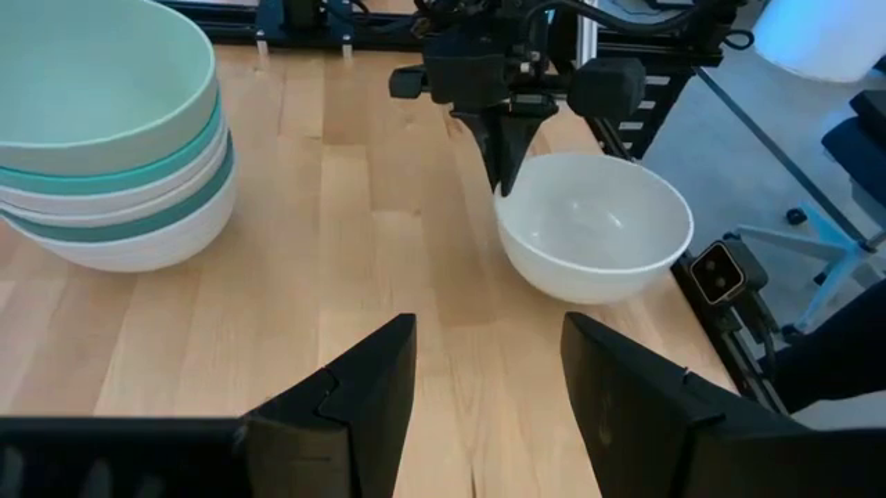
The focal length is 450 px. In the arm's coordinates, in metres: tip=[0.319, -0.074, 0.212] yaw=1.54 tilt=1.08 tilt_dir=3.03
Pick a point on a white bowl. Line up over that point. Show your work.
White bowl: at (595, 227)
Where the gripper would land: below the picture
Error right in the picture ≈ 0.144 m
Error up in the picture ≈ 0.221 m
Picture right, in the arm's axes = (cos(yaw), sin(yaw)) = (cos(1.54), sin(1.54)) = (0.031, 1.000)
Picture up, in the arm's axes = (-sin(yaw), cos(yaw)) = (-1.000, 0.031)
Move = error right × picture right + error up × picture up = 0.144 × (0.031, 1.000) + 0.221 × (-1.000, 0.031) = (-0.217, 0.151) m
New position = tip + move = (0.319, -0.074) + (-0.217, 0.151) = (0.102, 0.077) m
Distance to move = √((-0.217)² + 0.151²) = 0.264 m
Lined up to begin with (within 0.02 m)? 0.264 ≥ 0.02, so no
